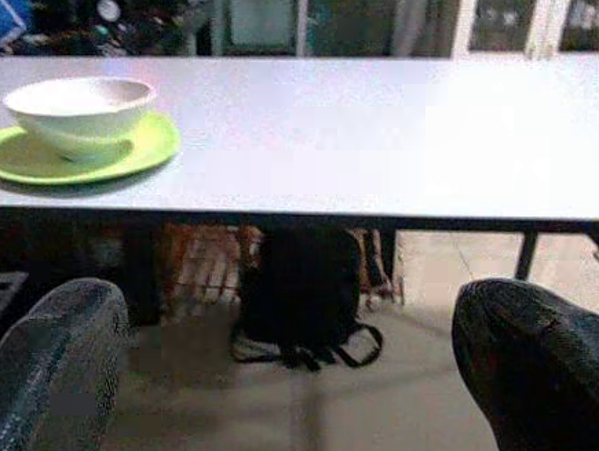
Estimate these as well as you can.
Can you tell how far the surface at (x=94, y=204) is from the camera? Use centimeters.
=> 45.9
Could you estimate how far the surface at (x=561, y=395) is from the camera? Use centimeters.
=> 7.3
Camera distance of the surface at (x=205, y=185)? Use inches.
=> 19.6
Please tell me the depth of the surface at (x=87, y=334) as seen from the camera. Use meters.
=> 0.076
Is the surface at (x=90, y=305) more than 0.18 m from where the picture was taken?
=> no
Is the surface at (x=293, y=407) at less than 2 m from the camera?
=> yes
